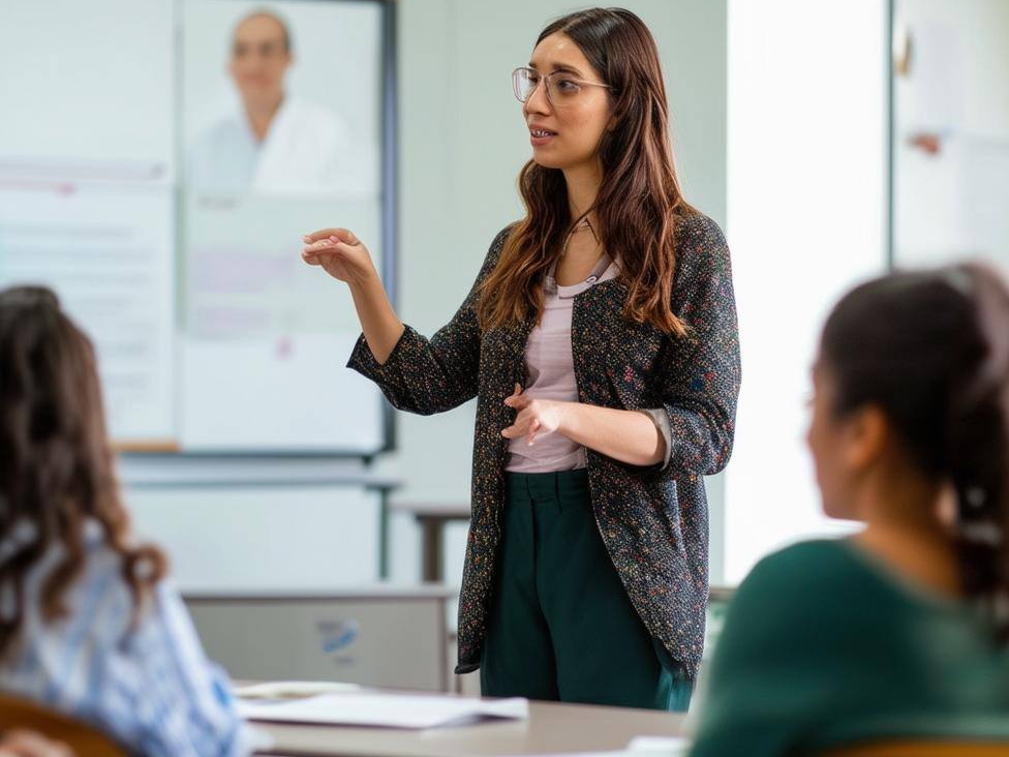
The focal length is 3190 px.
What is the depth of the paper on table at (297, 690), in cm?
431.5
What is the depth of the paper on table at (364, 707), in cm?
411.4
